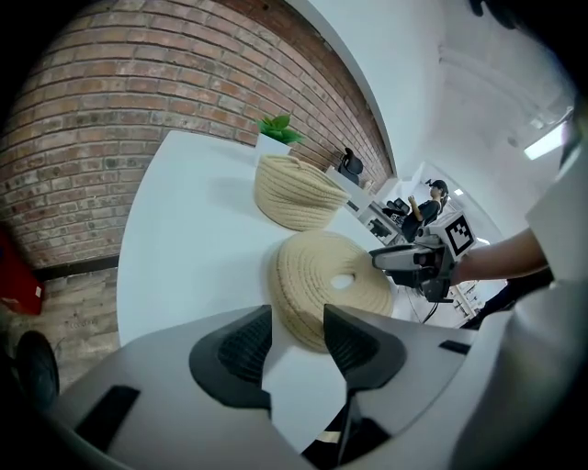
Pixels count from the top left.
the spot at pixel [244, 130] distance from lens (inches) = 21.7
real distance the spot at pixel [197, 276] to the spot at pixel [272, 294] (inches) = 2.8
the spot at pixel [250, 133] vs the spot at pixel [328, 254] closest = spot at pixel [328, 254]
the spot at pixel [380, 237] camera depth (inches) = 54.8
